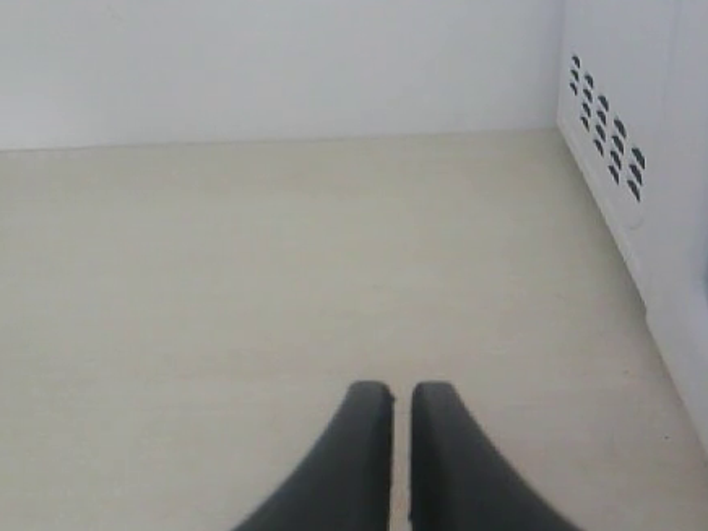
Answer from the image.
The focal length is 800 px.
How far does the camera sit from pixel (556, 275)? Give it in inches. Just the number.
19.4

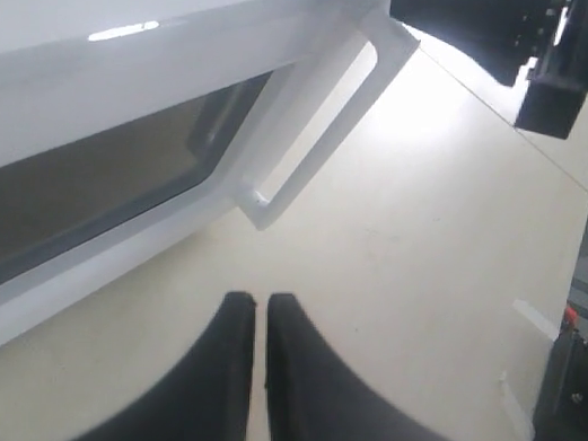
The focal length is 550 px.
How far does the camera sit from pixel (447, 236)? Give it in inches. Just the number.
24.1

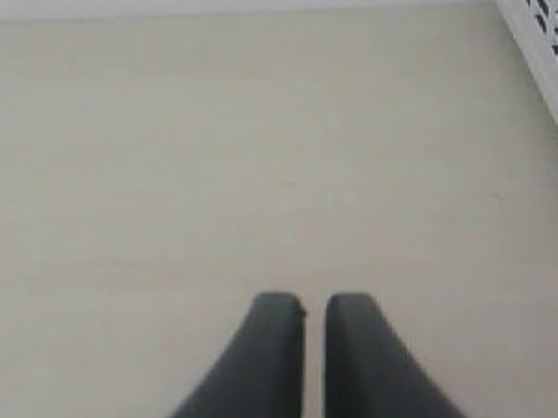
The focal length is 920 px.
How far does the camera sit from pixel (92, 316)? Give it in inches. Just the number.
16.5

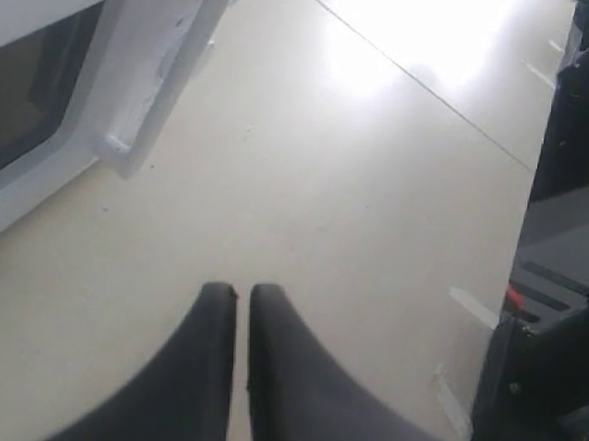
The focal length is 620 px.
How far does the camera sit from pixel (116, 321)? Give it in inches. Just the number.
17.2

